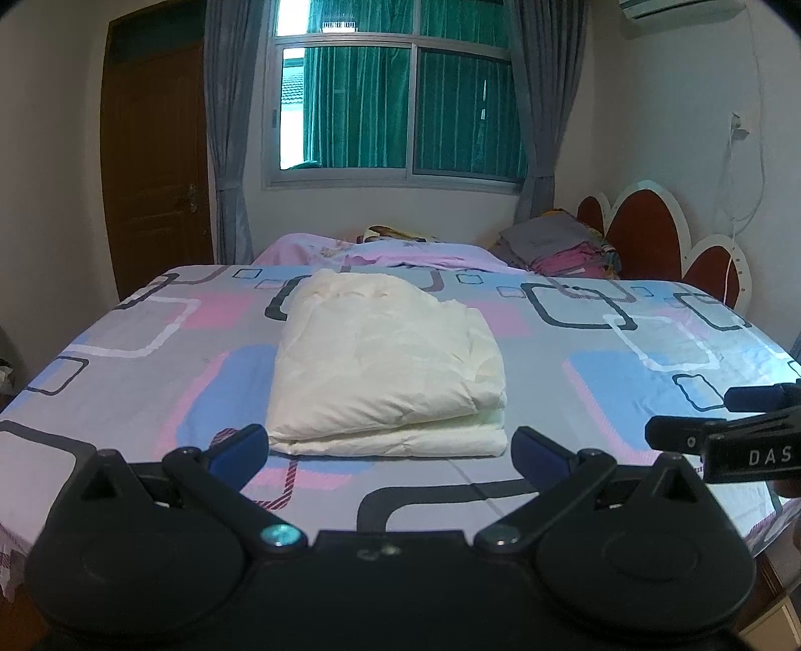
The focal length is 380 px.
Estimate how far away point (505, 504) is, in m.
0.332
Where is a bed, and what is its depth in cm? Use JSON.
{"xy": [150, 361], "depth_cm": 49.1}
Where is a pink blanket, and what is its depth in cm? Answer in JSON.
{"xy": [400, 253], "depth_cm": 111.0}
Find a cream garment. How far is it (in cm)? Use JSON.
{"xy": [385, 371], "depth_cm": 39.5}
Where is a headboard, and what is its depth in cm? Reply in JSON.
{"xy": [646, 236], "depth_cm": 149.9}
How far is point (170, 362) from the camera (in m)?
0.488
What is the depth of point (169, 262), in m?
2.017
